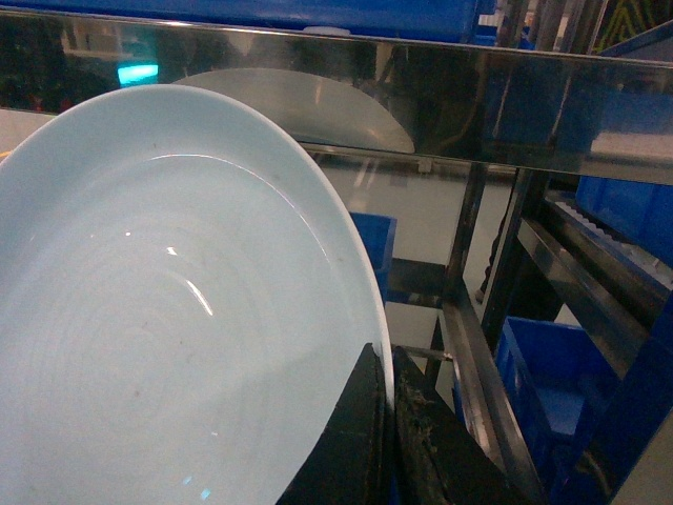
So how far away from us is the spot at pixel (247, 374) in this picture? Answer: 0.120 m
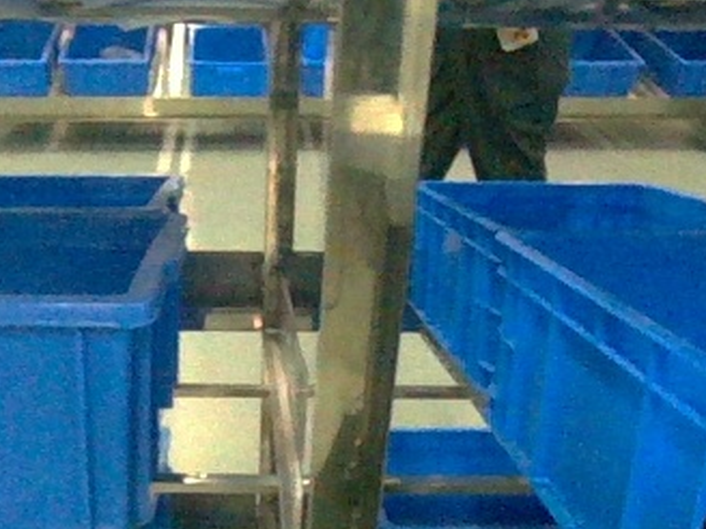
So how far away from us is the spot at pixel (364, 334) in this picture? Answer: 0.411 m
